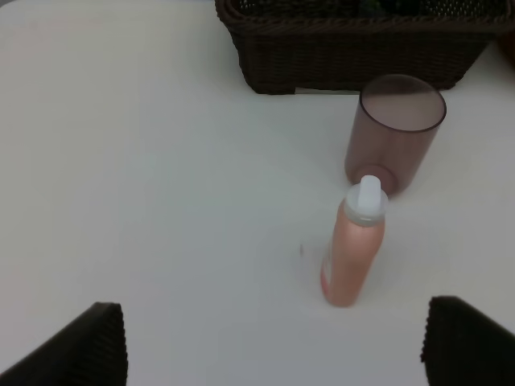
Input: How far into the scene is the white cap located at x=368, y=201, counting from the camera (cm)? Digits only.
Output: 32.0
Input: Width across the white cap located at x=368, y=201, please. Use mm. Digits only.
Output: 27
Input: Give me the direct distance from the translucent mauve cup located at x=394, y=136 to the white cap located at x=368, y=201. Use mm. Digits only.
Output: 88
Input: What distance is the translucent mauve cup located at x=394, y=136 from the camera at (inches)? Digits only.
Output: 15.1
